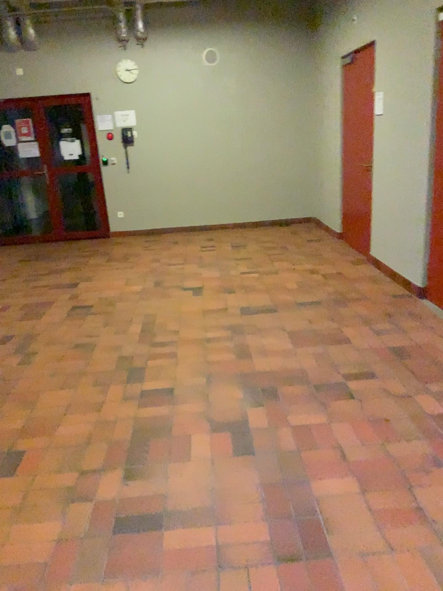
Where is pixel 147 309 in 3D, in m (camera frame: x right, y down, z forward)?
(-0.64, 0.18, 4.30)

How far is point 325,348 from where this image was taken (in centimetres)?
333

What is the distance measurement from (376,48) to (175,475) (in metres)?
4.39

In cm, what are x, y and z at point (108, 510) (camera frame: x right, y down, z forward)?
(-46, 91, 202)

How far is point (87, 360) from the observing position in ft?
11.1

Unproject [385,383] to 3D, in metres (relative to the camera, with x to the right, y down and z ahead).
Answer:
(0.95, 0.55, 2.85)

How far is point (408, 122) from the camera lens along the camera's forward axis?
4094 millimetres

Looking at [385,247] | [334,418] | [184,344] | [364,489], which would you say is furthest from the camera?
[385,247]

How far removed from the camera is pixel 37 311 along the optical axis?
443cm

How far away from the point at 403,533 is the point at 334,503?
271mm

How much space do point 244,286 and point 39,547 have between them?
319 cm

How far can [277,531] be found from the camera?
72.8 inches

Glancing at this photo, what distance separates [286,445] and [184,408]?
2.12 ft

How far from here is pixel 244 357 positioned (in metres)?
3.28

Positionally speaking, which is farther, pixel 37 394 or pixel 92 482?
pixel 37 394

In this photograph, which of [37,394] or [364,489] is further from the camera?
[37,394]

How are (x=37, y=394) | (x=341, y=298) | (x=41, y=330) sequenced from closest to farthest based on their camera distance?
(x=37, y=394), (x=41, y=330), (x=341, y=298)

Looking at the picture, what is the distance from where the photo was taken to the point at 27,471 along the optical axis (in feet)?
7.54

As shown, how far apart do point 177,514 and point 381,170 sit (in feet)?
12.9

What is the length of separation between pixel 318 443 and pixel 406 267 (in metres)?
2.49

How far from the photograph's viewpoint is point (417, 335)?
346 centimetres

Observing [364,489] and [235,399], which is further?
[235,399]

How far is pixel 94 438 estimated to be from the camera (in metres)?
2.50
